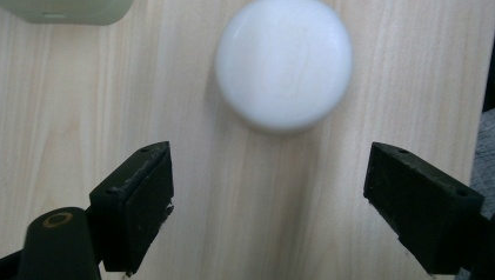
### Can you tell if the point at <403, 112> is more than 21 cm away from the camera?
no

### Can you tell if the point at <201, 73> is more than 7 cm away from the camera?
yes

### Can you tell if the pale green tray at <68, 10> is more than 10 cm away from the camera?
yes

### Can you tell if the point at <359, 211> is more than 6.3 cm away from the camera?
yes

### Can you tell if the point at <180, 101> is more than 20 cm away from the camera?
no

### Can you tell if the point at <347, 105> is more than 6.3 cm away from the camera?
yes

